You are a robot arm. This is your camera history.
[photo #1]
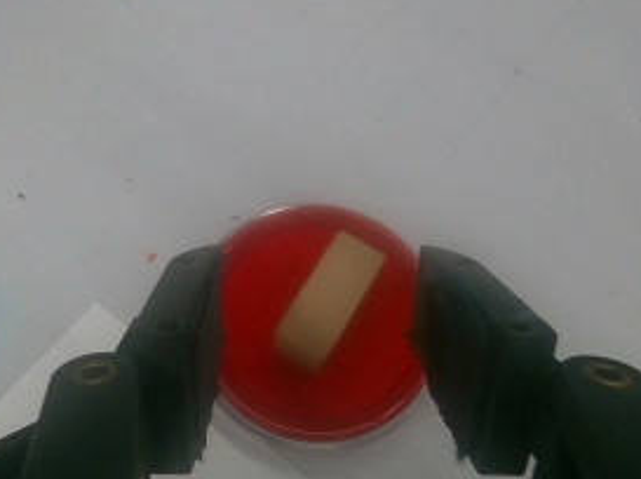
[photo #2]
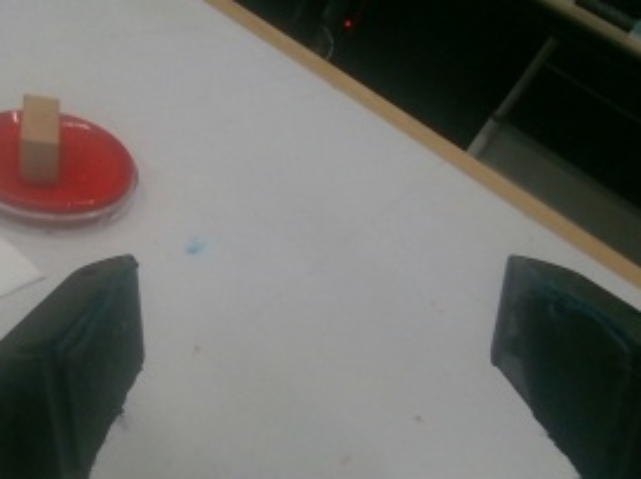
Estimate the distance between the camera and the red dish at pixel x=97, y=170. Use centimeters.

24.2 centimeters

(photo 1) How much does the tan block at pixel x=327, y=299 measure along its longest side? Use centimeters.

3.8 centimeters

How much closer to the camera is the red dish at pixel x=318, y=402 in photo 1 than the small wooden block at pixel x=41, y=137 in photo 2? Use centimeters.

6.2 centimeters

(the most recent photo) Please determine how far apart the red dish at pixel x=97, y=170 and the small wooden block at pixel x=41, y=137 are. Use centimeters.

3.5 centimeters

